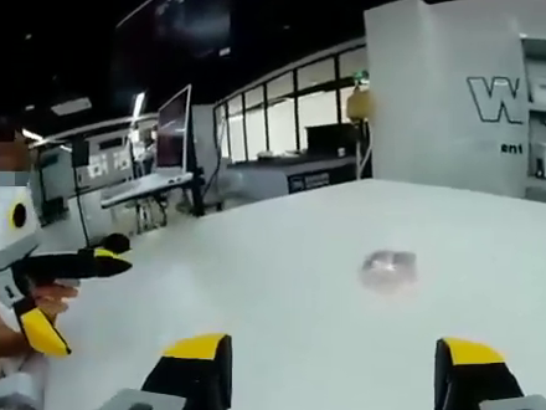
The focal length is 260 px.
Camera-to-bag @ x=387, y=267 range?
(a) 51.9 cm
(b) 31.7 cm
b
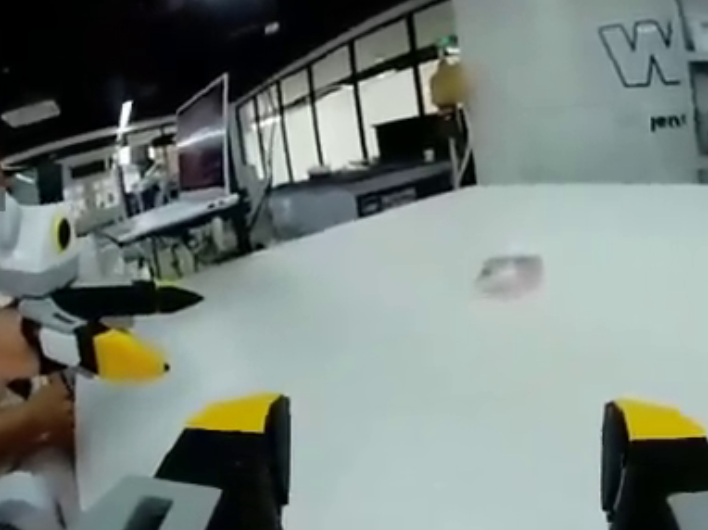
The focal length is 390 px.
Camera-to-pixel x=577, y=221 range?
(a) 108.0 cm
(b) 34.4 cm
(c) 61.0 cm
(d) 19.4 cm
c
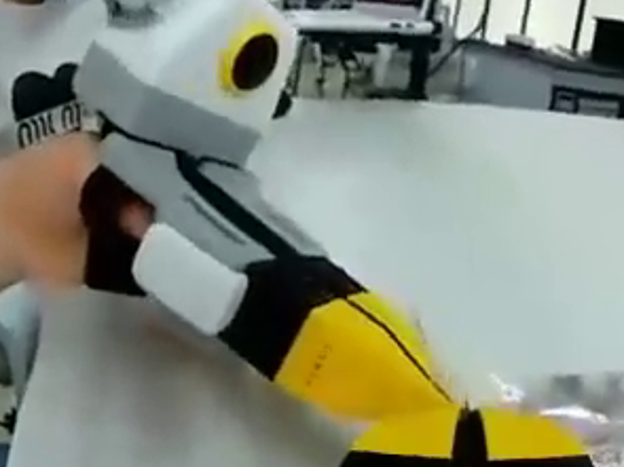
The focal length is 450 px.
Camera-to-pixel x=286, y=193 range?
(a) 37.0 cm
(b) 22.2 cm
a
